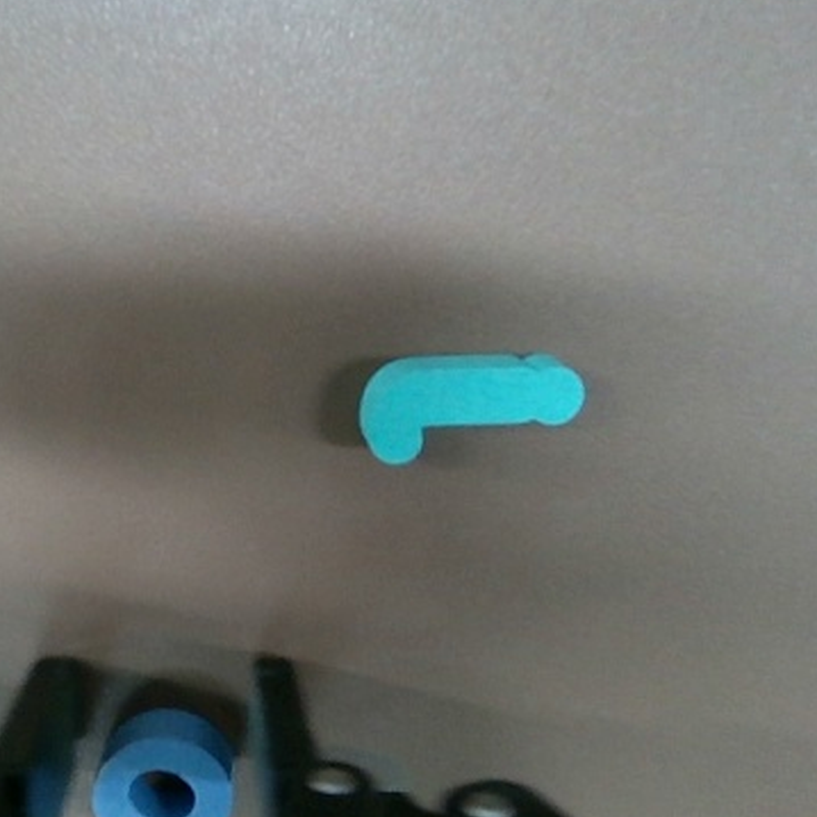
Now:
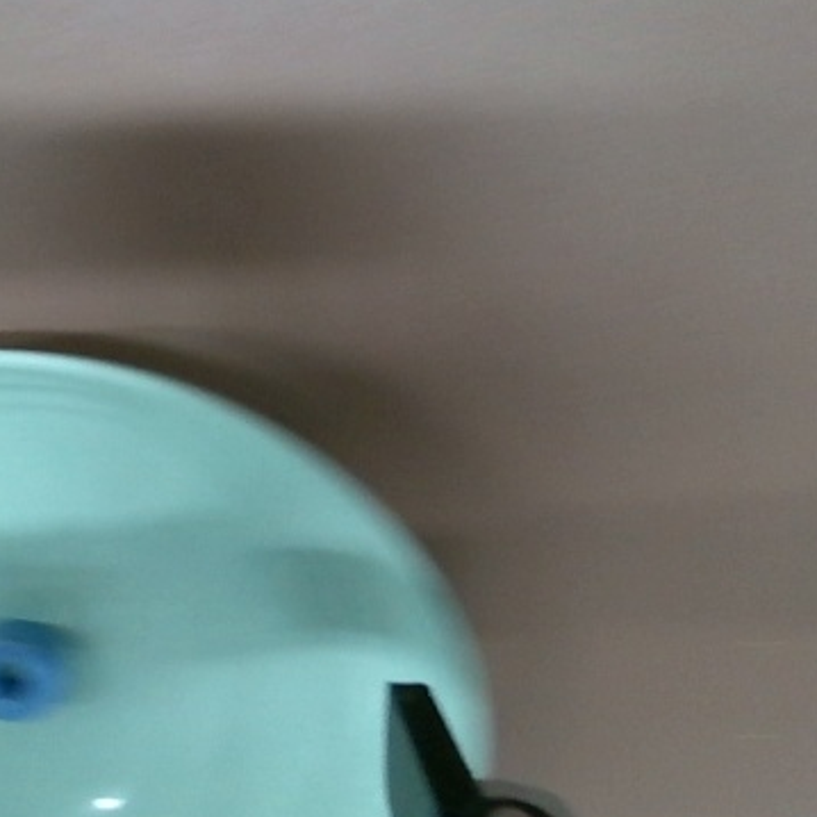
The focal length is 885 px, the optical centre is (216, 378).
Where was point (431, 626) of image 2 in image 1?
out of view
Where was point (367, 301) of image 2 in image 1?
out of view
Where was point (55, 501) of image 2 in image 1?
out of view
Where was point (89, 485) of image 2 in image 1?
out of view
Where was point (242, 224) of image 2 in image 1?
out of view
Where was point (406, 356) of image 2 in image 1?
out of view
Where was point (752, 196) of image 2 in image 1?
out of view
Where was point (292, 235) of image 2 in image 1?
out of view
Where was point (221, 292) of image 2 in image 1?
out of view
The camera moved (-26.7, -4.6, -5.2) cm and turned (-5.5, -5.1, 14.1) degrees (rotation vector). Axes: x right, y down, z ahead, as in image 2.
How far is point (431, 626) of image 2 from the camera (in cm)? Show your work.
Same point in image 1: out of view, so can't triangulate
Estimated depth: about 18.1 cm
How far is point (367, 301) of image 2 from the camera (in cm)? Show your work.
Same point in image 1: out of view, so can't triangulate
Estimated depth: about 18.1 cm
